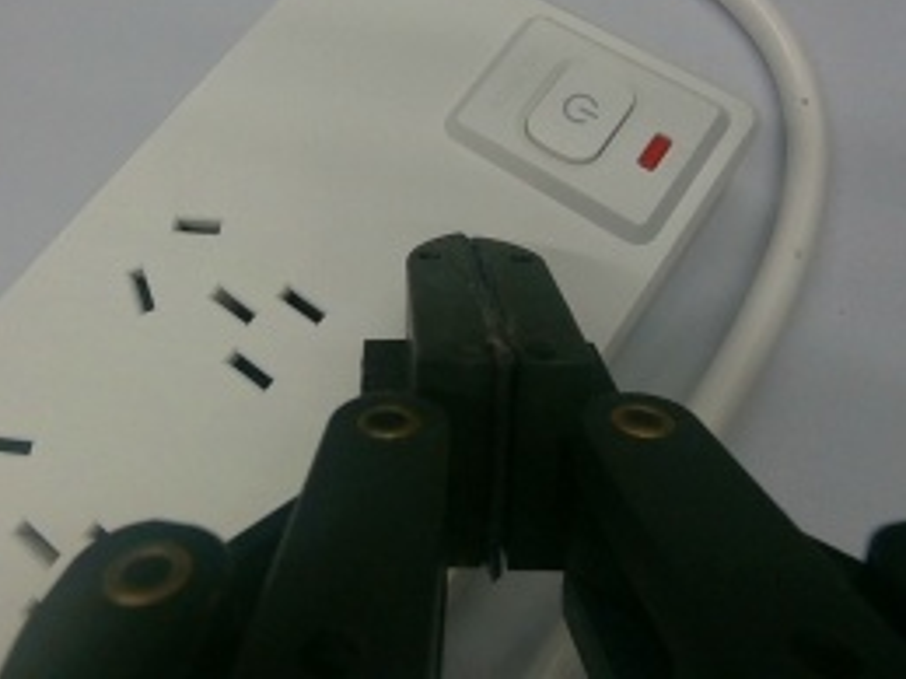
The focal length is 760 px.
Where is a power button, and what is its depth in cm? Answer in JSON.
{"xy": [575, 117], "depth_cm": 12.2}
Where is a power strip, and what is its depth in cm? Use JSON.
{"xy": [421, 110], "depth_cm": 12.8}
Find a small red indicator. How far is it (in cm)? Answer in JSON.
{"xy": [655, 148], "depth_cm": 11.8}
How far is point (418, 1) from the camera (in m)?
0.136
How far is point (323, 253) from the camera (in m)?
0.120
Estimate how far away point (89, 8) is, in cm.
17.8
